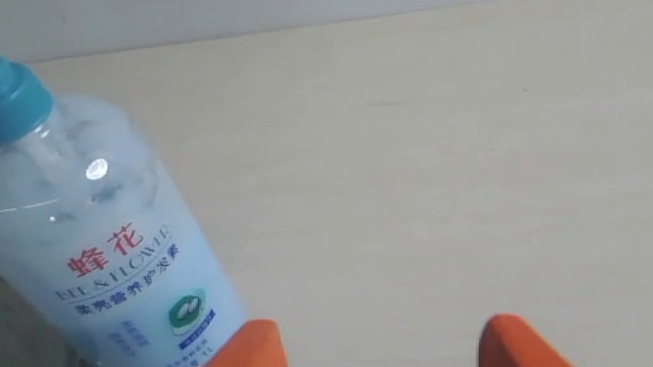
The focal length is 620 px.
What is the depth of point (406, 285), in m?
0.41
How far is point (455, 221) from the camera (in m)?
0.44
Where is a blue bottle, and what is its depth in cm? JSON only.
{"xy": [106, 255], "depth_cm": 26.2}
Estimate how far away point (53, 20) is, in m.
0.64
